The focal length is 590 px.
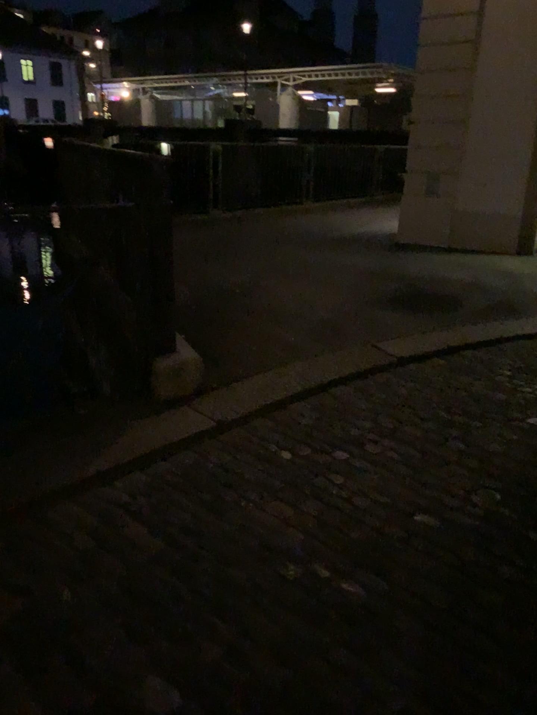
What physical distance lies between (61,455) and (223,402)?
889 mm

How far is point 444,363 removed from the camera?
12.2 ft

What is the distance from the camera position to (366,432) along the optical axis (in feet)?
9.44

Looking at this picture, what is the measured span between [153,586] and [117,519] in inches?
16.4

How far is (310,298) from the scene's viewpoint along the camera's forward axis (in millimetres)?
4863

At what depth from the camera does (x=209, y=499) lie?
7.69ft

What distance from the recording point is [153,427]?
2.83 meters

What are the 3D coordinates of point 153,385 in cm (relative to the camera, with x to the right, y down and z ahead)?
(-59, 19, 307)

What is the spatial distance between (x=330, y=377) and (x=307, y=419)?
1.79 feet

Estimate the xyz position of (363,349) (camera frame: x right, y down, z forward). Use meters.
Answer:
(0.64, 0.00, 3.92)

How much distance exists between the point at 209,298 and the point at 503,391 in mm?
2388

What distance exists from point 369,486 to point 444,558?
0.50m

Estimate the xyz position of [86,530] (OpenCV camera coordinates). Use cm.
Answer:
(-66, 66, 214)

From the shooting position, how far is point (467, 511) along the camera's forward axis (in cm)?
224

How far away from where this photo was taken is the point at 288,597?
5.94 ft

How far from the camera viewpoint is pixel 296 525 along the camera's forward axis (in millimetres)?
2172

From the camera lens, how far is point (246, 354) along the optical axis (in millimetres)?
3727
